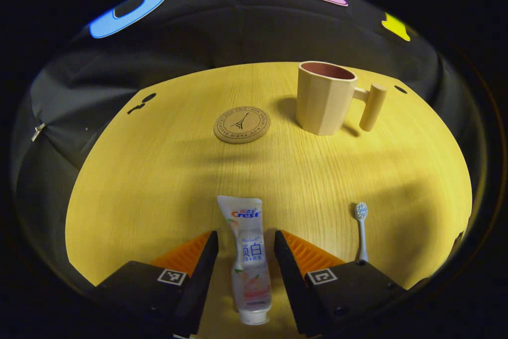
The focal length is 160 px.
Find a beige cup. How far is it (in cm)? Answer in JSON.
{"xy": [327, 82], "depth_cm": 13.6}
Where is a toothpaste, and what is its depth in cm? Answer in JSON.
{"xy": [240, 209], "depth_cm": 14.8}
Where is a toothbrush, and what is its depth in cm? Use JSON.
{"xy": [362, 206], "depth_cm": 14.1}
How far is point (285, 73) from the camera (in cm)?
35.5
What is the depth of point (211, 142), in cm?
23.3
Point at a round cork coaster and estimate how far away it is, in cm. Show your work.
Position in the image: (243, 124)
Edges: (214, 125), (269, 125)
Apparent size = 269 − 214 = 55 px
Physical size ≈ 8.9 cm
Distance = focal length × physical size / apparent size = 160 × 8.9 / 55 = 25.9 cm
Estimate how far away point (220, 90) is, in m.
0.326
